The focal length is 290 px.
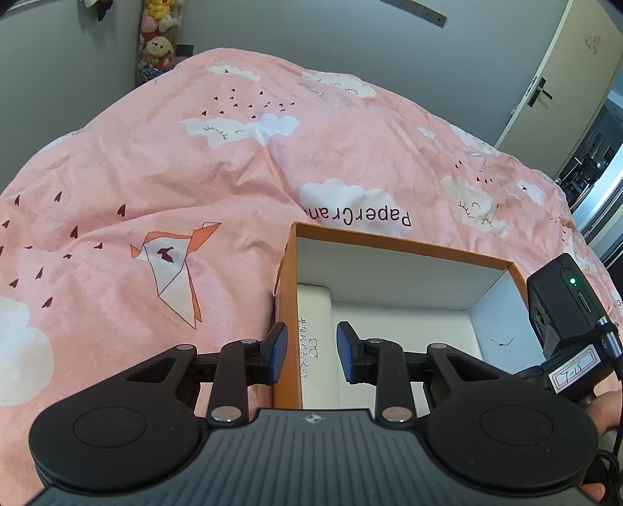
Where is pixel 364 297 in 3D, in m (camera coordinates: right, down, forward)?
(0.063, 0.046, 0.354)

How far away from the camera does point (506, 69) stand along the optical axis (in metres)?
1.318

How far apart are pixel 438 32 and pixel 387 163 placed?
1648 mm

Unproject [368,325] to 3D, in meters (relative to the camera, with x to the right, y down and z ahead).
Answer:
(0.068, 0.081, 0.347)

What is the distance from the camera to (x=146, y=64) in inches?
50.14

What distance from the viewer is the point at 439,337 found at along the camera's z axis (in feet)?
1.193

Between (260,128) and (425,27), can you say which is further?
(425,27)

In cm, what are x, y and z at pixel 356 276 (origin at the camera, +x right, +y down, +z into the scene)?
(4.8, 1.8, 32.2)

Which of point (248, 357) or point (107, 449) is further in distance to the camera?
point (248, 357)

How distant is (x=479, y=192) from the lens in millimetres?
589

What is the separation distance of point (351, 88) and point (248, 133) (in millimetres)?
608

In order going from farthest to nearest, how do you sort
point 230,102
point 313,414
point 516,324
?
point 230,102
point 516,324
point 313,414

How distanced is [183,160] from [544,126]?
2.384 m

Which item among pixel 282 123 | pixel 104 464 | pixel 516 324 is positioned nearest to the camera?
pixel 104 464

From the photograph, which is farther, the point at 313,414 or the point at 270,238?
the point at 270,238

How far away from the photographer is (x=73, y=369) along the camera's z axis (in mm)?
135

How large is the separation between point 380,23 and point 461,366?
194.2 centimetres

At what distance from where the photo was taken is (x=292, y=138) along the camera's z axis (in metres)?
0.440

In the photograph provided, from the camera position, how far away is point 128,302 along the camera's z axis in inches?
8.43

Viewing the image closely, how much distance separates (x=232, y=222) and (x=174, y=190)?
88mm

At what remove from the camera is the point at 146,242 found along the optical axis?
272 mm

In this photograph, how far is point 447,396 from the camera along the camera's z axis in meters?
0.066

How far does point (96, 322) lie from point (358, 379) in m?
0.205
